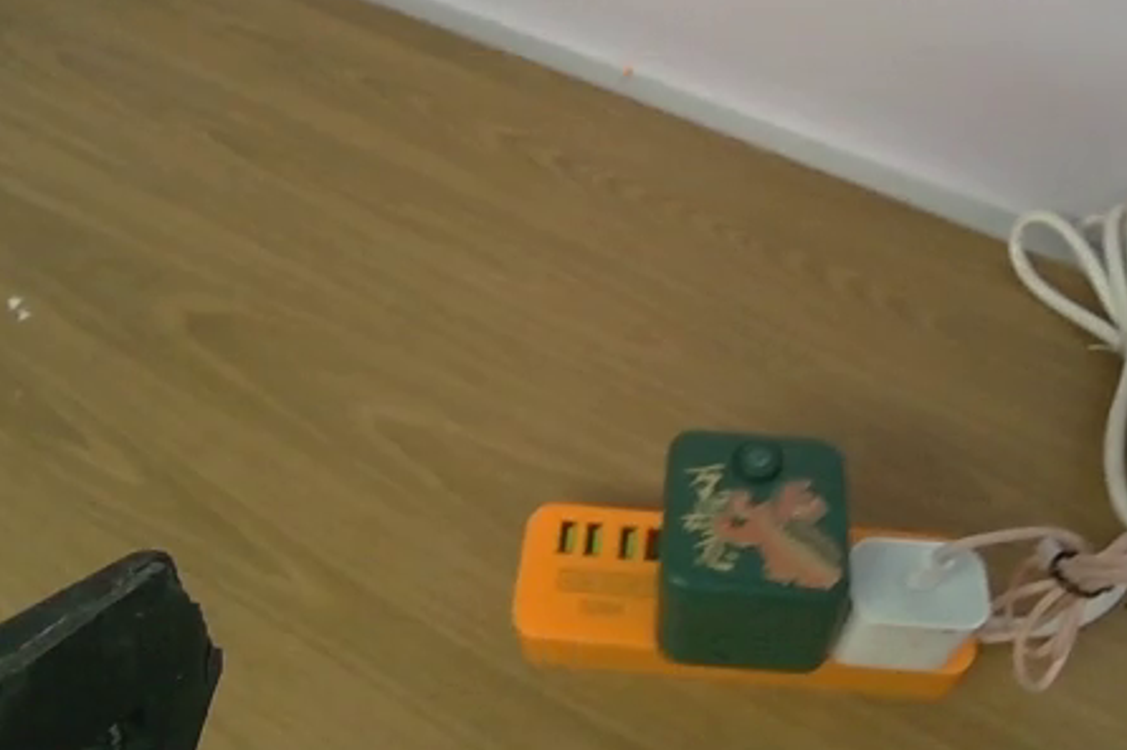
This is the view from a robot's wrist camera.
Is the left half of the image free of the dark green block-shaped plug at 753,551?
yes
Rotate the picture 90 degrees clockwise. Does the smaller white plug at 912,594 end up above or below the orange plastic socket strip?
below
With x growing to the right, is centre_x minus the smaller white plug at 912,594's x greater than zero?
no
Poking the dark green block-shaped plug at 753,551 so it moves toward the image's vertical centre line: right or left side?
right
